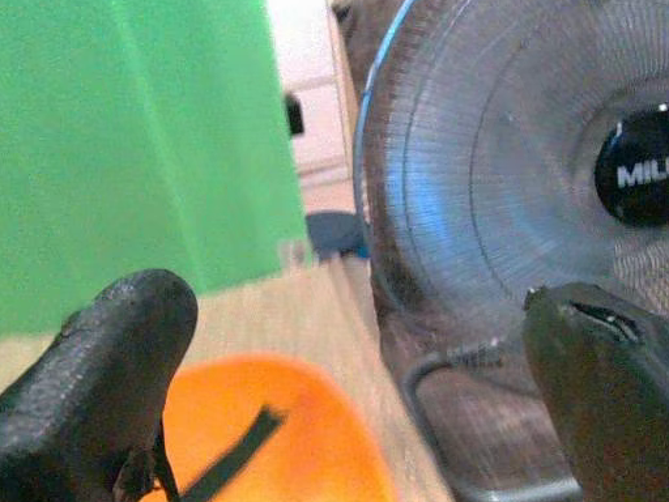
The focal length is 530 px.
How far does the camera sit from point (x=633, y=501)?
The camera is 7.2 centimeters from point (x=633, y=501).

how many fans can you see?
one

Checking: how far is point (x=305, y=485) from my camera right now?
Maybe 25.9 centimeters.

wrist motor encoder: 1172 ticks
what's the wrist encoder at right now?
1172 ticks

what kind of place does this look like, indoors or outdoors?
indoors

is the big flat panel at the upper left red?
no, it's green

